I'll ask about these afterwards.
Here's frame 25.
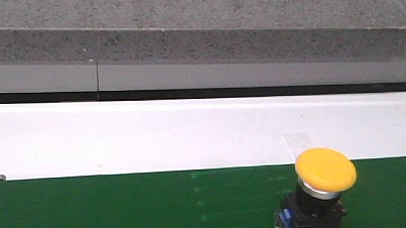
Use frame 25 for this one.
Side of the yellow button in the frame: right.
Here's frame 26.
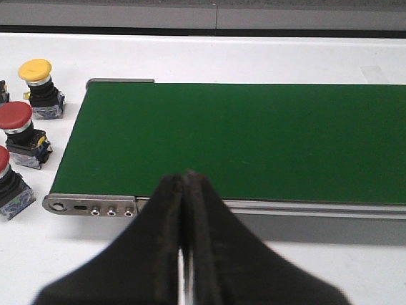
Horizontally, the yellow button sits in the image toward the left.
